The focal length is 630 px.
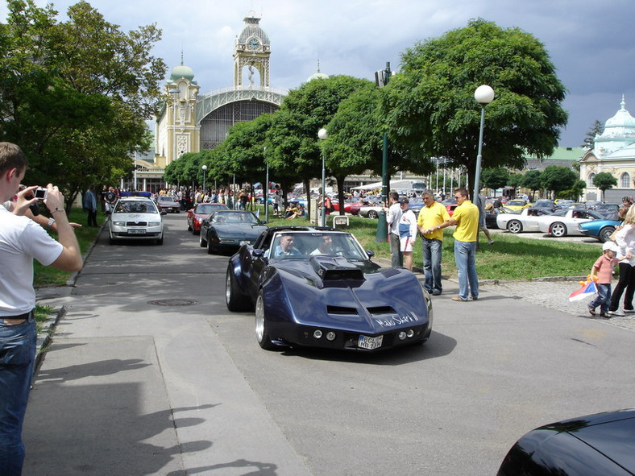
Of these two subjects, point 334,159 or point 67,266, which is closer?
point 67,266

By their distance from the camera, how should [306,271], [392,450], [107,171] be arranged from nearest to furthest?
1. [392,450]
2. [306,271]
3. [107,171]

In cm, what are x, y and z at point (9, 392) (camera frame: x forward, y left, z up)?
(312, 153, -77)

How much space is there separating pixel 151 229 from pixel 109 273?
7.21 m

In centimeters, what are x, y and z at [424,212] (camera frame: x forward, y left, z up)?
(1175, -200, 48)

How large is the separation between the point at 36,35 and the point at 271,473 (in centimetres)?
2049

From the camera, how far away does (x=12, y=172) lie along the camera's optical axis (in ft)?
10.6

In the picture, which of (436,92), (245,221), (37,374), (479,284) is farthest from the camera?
(245,221)

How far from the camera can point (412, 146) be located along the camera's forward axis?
60.2ft

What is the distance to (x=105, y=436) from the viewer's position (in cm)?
452

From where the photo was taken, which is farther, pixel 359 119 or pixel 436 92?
pixel 359 119

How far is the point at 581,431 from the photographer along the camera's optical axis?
2.72 meters

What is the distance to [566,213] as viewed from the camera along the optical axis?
2998cm

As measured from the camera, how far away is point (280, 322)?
6.73 m

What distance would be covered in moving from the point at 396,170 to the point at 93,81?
1319cm

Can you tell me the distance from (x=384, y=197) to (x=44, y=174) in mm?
10500

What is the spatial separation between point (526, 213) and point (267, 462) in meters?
29.9

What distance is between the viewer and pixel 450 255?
16078 mm

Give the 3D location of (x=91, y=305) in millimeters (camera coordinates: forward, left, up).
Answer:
(10125, 3640, -1090)

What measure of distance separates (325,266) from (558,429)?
15.8 ft

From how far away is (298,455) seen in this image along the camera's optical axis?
13.8 ft

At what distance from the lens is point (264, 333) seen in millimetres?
7047

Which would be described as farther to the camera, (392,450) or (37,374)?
(37,374)
